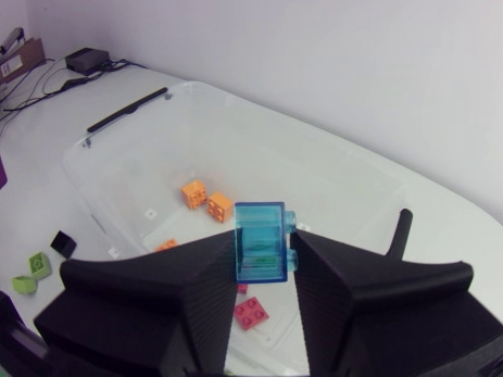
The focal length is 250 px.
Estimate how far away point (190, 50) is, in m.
0.602
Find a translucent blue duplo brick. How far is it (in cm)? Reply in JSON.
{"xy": [261, 236], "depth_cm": 9.6}
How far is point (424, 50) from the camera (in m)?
0.355
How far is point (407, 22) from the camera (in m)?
0.339
